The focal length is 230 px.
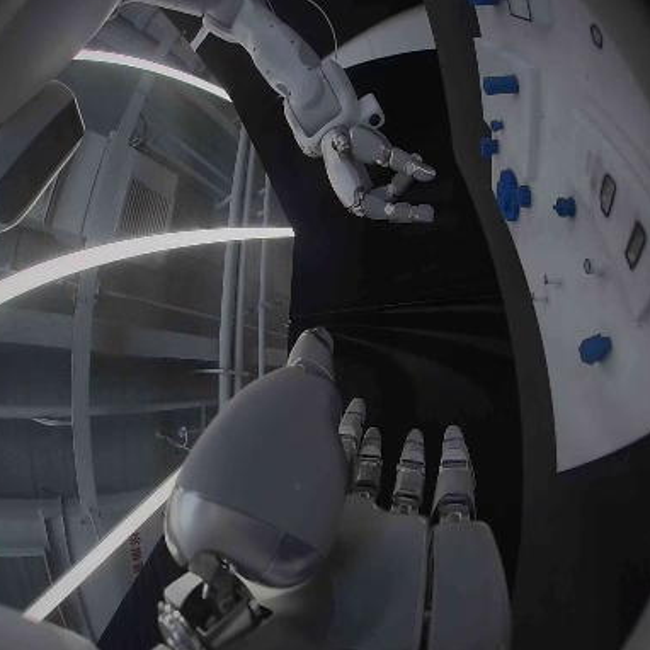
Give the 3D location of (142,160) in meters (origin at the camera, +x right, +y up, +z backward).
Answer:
(-1.995, 1.551, -1.882)

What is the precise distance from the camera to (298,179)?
4.702ft

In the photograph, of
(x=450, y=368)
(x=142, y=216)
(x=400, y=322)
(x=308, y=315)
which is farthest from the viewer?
(x=142, y=216)

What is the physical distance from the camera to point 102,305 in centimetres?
158.8

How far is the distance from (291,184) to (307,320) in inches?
29.45

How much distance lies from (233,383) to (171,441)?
88.2 cm

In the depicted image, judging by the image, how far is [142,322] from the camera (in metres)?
1.875

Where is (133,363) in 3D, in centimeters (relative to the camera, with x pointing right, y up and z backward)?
(-188.7, -26.4, -178.9)

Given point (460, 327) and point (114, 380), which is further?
point (114, 380)

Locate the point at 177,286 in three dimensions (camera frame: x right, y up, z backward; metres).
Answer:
(-1.529, 0.353, -2.119)

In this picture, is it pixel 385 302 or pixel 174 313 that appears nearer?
pixel 385 302

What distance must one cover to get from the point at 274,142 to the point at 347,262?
812mm

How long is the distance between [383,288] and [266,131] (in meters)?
1.111

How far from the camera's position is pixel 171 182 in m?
2.167

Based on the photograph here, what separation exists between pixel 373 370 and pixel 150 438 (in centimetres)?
232.8

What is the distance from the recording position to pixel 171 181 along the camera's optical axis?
216.4 cm

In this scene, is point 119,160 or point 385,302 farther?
point 119,160

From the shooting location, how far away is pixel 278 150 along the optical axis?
1370mm

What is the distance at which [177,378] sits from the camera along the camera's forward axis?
2.079m

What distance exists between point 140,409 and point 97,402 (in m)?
0.453

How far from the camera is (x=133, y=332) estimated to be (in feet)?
5.862

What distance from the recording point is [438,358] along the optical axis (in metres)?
0.918

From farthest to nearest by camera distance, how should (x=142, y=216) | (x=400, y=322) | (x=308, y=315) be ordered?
(x=142, y=216), (x=308, y=315), (x=400, y=322)
